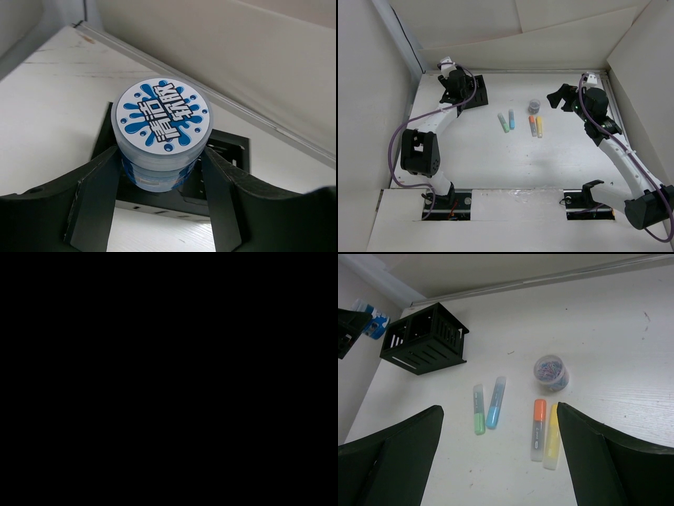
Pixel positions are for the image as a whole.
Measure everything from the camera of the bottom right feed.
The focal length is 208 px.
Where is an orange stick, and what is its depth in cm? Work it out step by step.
Location: (538, 427)
Opposite edges: (536, 460), (540, 399)
Span in the image = √((540 - 536)² + (460 - 399)²) = 61 px
Real span ≈ 11.8 cm
Distance from the camera = focal length × real span / span in the image = 208 × 11.8 / 61 = 40.2 cm
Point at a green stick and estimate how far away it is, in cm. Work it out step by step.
Location: (478, 418)
Opposite edges: (477, 384), (480, 434)
Span in the image = √((480 - 477)² + (434 - 384)²) = 50 px
Real span ≈ 12.3 cm
Distance from the camera = focal length × real span / span in the image = 208 × 12.3 / 50 = 51.2 cm
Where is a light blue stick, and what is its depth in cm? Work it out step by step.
Location: (495, 404)
Opposite edges: (490, 429), (502, 376)
Span in the image = √((502 - 490)² + (429 - 376)²) = 54 px
Real span ≈ 12.6 cm
Distance from the camera = focal length × real span / span in the image = 208 × 12.6 / 54 = 48.5 cm
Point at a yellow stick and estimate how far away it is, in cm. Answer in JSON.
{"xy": [552, 437], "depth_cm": 38.3}
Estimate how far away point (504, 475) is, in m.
0.406
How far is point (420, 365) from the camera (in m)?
0.566
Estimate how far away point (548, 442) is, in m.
0.385
